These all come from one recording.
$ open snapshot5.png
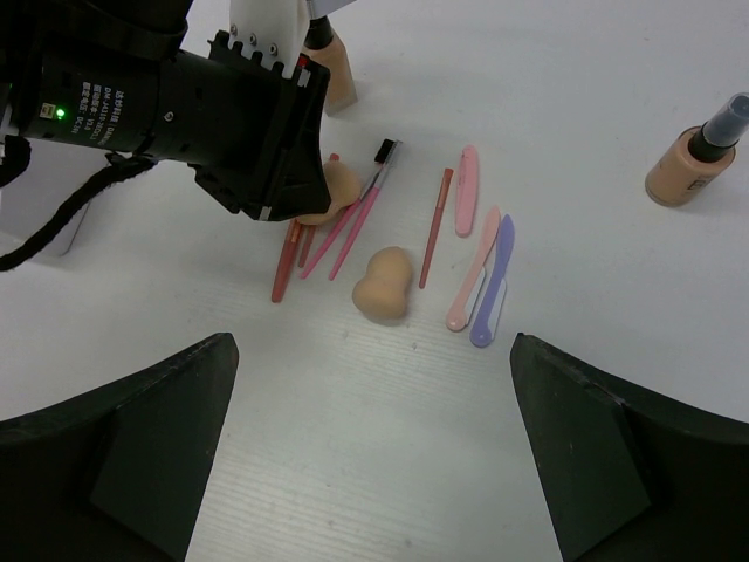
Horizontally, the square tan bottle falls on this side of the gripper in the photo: right
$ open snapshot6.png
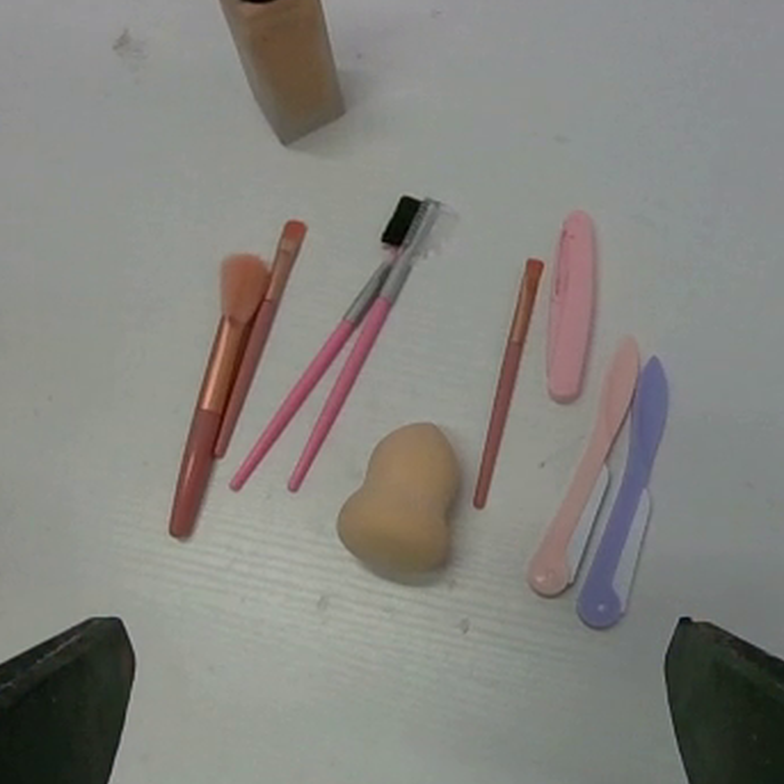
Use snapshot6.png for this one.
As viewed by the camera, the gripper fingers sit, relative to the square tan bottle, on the right.
